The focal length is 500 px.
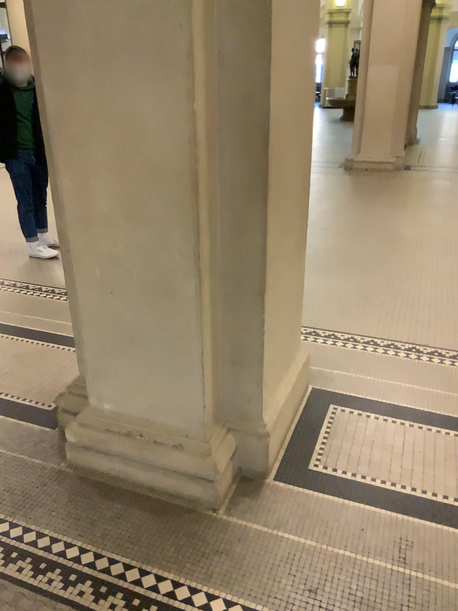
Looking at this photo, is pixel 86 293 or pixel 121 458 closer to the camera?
pixel 86 293

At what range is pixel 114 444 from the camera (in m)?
2.07

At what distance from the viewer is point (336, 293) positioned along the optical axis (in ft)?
12.8

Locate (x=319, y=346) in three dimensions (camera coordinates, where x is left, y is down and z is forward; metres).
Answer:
(-0.57, 0.29, 3.14)

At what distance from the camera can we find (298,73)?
72.4 inches

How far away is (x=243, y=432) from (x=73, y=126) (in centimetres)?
132

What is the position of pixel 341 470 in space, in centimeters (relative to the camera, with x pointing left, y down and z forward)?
(-48, 72, 212)

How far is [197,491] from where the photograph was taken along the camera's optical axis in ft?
6.42

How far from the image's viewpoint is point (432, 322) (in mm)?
3432

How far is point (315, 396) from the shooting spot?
2.63 meters

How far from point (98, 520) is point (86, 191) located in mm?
1212

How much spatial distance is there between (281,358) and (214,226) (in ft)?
2.21

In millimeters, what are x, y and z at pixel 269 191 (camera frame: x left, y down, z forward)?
(-140, -363, 1699)

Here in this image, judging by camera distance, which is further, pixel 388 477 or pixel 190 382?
pixel 388 477

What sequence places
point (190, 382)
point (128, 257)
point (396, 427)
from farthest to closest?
point (396, 427), point (190, 382), point (128, 257)

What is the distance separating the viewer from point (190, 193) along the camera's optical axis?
1615 millimetres

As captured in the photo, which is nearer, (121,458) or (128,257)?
(128,257)

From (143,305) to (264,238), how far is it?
0.50 metres

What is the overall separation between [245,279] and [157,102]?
678 millimetres

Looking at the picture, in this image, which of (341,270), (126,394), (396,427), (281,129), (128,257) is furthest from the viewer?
(341,270)

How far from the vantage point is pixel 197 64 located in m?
1.48

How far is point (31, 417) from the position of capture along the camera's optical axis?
250cm

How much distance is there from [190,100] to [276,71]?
0.29 meters
